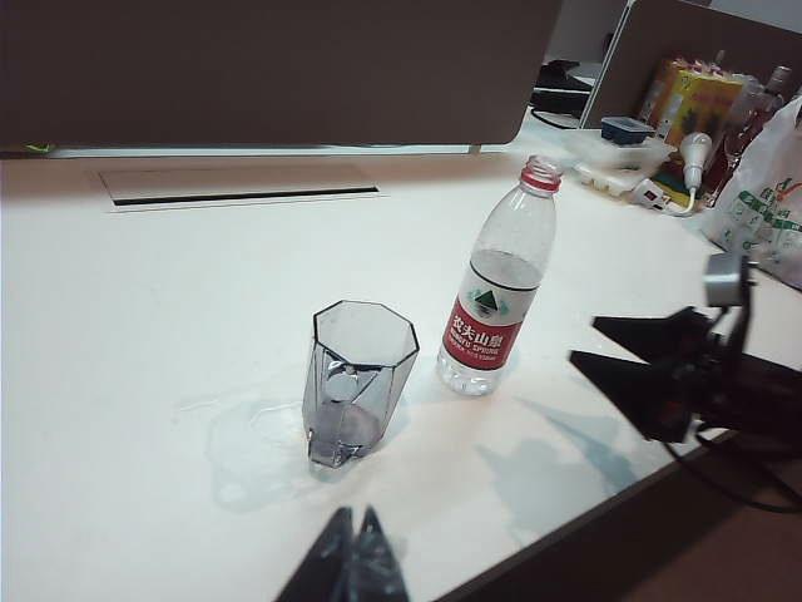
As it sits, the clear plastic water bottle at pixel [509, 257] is 8.6 inches tall.
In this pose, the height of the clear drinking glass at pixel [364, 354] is 4.1 inches.
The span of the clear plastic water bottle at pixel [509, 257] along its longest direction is 9.0 inches.
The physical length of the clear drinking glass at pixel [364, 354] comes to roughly 4.6 inches.
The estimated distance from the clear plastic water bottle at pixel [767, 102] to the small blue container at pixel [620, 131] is 15.8 inches.
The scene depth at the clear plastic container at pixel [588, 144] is 44.6 inches.
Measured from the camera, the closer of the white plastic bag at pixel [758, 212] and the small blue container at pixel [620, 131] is the white plastic bag.
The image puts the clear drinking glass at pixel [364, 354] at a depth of 17.7 inches.
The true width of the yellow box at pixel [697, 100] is 5.6 inches.
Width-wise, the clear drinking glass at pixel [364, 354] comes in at 2.7 inches.
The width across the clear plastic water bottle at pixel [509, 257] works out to 2.4 inches.
